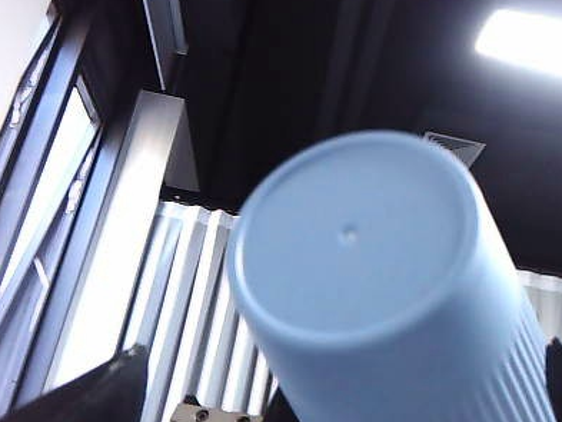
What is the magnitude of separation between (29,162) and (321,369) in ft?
8.62

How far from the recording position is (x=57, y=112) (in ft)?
8.75

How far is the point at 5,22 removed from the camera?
153.8cm

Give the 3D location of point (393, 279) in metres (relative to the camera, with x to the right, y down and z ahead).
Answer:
(0.023, 0.014, 0.133)

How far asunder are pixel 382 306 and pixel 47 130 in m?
2.68

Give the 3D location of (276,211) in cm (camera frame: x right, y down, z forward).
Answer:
(-0.1, 0.0, 15.7)

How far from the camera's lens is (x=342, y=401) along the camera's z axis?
0.14 meters

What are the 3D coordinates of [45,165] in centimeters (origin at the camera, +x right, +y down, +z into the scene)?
(-90.7, -17.5, 264.4)

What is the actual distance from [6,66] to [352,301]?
1618 millimetres

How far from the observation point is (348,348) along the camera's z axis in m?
0.13

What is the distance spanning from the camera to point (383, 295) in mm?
131

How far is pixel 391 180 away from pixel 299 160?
0.03 metres

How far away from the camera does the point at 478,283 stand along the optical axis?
5.15 inches

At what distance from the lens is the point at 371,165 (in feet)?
0.50

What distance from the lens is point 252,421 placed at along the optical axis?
32.3 cm

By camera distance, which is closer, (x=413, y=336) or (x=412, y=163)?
(x=413, y=336)

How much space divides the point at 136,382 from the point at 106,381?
12mm

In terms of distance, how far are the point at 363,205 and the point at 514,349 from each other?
4.7 cm

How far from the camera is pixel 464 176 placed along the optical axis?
0.462ft
